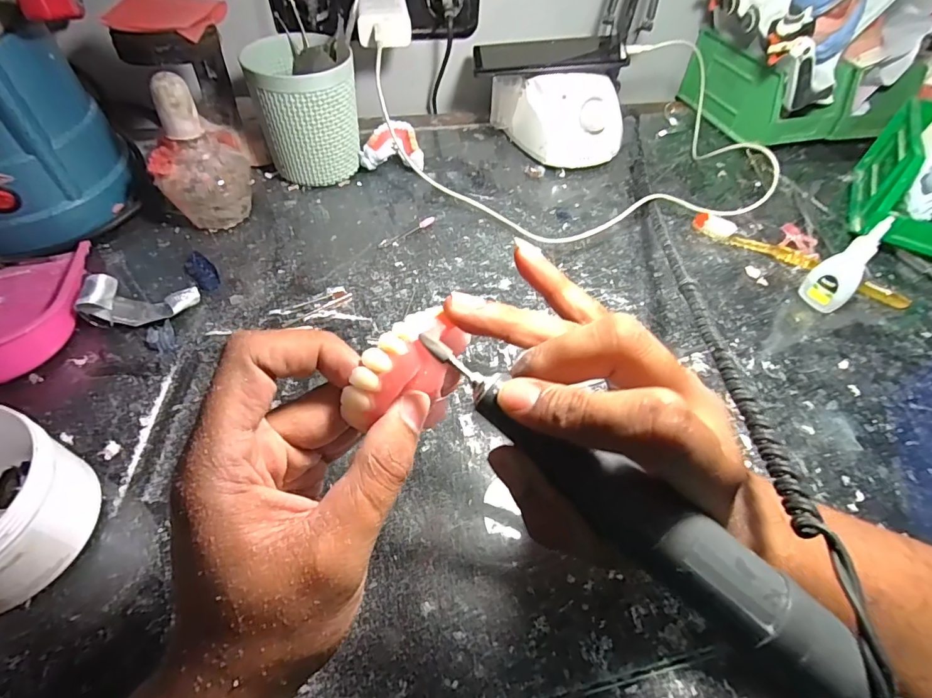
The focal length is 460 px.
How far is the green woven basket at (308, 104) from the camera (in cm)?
44.6
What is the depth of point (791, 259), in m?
0.420
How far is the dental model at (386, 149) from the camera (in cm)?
48.8
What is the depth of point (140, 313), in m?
0.330
